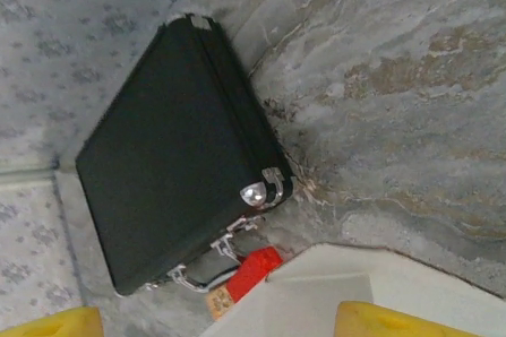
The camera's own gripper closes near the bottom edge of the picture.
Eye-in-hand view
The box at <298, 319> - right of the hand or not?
yes
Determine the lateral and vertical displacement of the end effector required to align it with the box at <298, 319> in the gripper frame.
right 1.0 inches and down 1.4 inches
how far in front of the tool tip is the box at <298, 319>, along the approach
1.5 inches
